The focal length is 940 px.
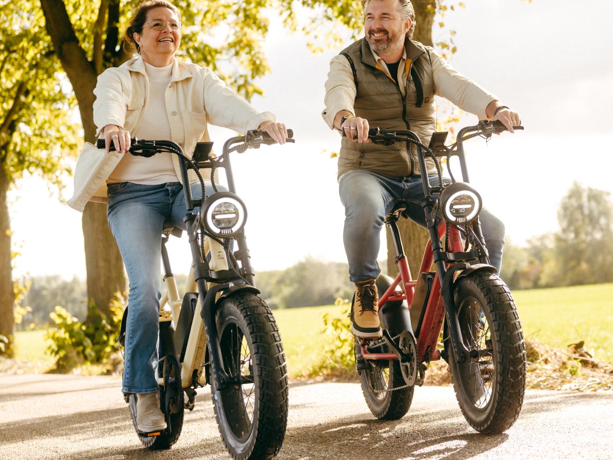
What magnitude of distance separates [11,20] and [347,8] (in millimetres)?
9240

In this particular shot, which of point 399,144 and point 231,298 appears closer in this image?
point 231,298

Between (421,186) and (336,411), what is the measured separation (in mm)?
1668

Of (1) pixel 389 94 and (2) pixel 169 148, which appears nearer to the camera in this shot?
(2) pixel 169 148

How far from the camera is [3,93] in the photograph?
1900 cm

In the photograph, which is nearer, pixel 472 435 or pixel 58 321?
pixel 472 435

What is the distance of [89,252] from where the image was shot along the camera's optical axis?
600 inches

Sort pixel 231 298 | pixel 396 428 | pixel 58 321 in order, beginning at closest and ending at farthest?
pixel 231 298
pixel 396 428
pixel 58 321

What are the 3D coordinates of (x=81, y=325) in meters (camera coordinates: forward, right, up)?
(14.68, -3.42, -1.44)

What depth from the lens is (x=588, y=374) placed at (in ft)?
23.3

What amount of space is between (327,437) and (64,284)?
6.87 metres

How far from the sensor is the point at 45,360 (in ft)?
53.4

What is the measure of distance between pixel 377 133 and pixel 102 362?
34.7 feet

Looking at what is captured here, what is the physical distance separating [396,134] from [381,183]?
1.68 ft

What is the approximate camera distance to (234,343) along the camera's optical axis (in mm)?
4202

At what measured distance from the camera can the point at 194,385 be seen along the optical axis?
4628 mm

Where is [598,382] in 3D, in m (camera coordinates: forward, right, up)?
(6.76, 2.10, -1.10)

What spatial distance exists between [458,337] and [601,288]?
61.0m

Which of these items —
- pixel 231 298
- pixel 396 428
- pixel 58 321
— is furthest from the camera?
pixel 58 321

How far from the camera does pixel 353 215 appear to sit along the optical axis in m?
4.86

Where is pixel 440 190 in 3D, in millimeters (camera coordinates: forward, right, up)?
(4659, 665, 194)

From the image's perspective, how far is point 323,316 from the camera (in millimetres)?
9805

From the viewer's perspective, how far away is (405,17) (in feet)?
16.7
